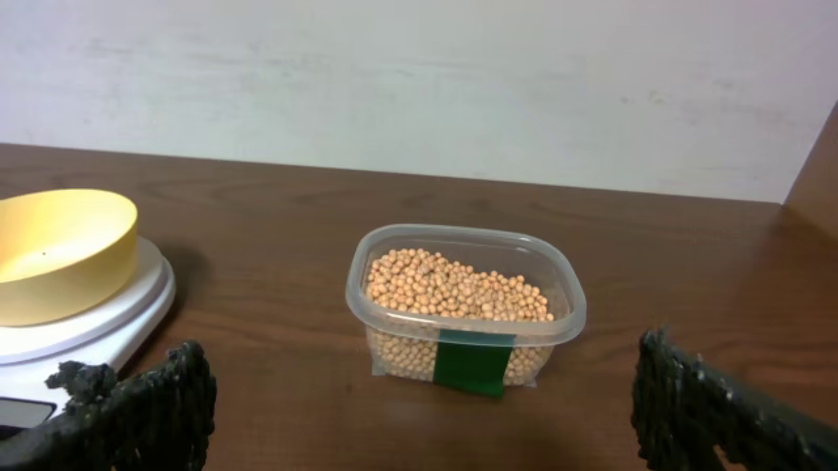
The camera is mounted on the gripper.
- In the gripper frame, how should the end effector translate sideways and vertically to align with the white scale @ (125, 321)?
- left by 8.0 in, then down by 4.2 in
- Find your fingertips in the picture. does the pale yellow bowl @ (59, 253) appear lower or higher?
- higher
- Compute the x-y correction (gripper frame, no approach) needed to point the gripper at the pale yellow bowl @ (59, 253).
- left by 10.9 in, then down by 3.1 in
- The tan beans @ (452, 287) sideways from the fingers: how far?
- right by 1.0 in
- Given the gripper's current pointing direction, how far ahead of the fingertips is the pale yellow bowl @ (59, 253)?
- roughly 8.5 in
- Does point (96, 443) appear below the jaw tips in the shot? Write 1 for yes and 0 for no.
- 1
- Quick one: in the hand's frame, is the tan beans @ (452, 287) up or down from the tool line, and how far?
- down by 3.4 in
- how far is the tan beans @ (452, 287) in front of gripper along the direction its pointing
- roughly 7.3 in
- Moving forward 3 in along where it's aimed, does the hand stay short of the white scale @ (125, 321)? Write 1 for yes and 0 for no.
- 1
